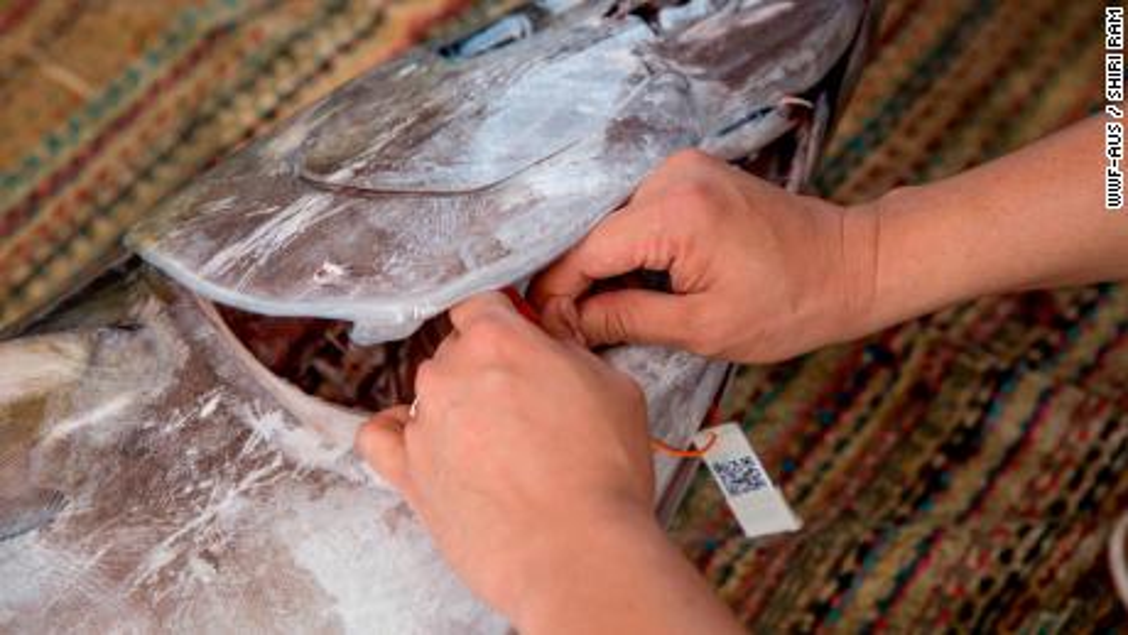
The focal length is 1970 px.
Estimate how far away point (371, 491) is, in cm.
64.2
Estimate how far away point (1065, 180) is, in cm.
67.2
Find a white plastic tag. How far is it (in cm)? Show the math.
Location: (744, 481)
Edge pixels: (709, 427), (778, 533)
Size in pixels = sqrt((778 - 709)**2 + (533 - 427)**2) = 126 px
Real size ~ 4.3 cm
Depth = focal length * real size / size in pixels = 1970 * 4.3 / 126 = 67.2 cm
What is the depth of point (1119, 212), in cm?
66.6
